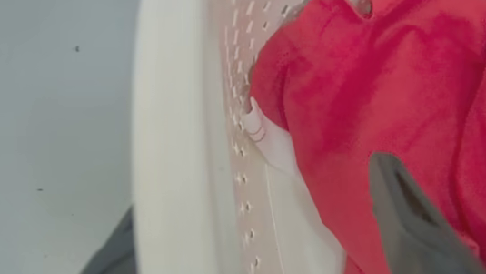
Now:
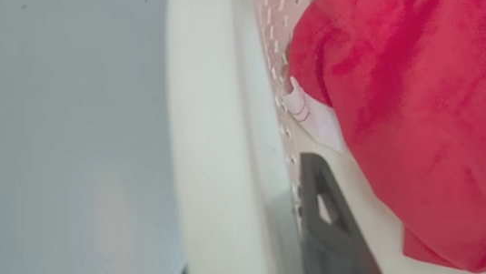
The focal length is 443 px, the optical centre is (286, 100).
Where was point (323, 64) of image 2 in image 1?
moved
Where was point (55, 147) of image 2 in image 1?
out of view
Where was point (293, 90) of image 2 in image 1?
moved
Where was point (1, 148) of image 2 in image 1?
out of view
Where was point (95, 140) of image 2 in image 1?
out of view
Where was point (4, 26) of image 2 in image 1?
out of view
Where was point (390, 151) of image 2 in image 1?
moved
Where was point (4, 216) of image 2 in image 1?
out of view
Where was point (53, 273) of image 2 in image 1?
out of view
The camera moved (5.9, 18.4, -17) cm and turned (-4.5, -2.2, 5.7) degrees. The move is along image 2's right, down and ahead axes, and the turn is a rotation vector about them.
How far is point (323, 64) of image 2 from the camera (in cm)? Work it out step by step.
Match in image 1: it moved, so can't triangulate
Depth by eye ≈ 16.9 cm
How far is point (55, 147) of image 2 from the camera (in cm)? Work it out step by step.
Match in image 1: out of view, so can't triangulate
Depth by eye ≈ 37.1 cm
